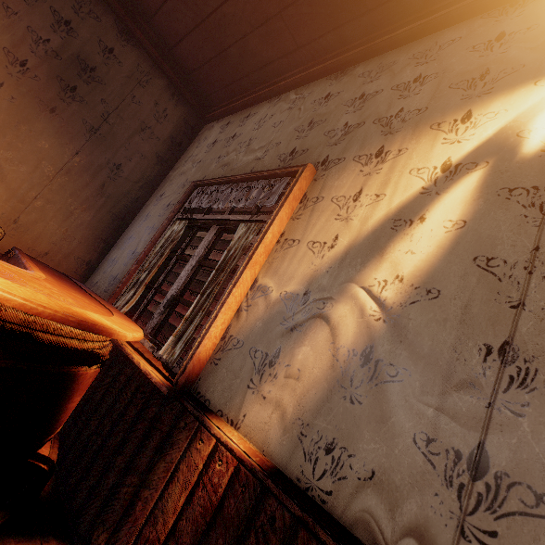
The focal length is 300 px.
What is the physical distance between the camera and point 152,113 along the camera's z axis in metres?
3.80

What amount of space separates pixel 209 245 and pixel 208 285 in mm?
531

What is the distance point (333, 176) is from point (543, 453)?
5.22ft

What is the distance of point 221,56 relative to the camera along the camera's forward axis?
3.41 meters

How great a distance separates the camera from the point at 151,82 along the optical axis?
374 cm

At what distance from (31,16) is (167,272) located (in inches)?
117

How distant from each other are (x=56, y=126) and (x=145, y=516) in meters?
3.69

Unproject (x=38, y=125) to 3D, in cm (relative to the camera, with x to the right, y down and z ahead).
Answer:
(-245, -154, 302)

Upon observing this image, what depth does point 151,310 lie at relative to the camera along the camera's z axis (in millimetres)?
5402

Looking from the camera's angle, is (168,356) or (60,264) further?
(60,264)

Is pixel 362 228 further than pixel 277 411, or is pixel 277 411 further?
pixel 362 228

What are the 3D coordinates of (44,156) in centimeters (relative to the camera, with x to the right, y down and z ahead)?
(-244, -125, 310)

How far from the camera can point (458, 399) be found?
935mm

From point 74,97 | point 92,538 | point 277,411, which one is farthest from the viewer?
point 74,97

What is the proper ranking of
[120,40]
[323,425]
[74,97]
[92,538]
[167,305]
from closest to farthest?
[323,425] < [92,538] < [167,305] < [74,97] < [120,40]

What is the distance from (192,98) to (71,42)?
1.40m

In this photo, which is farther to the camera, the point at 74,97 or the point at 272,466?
the point at 74,97

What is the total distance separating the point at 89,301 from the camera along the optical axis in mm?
1925

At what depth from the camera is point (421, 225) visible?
53.2 inches

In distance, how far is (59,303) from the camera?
113 centimetres

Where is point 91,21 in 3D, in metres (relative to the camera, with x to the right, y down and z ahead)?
(-2.01, -2.77, 3.21)

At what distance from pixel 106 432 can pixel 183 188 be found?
2525mm

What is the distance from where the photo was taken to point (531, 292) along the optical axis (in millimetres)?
984
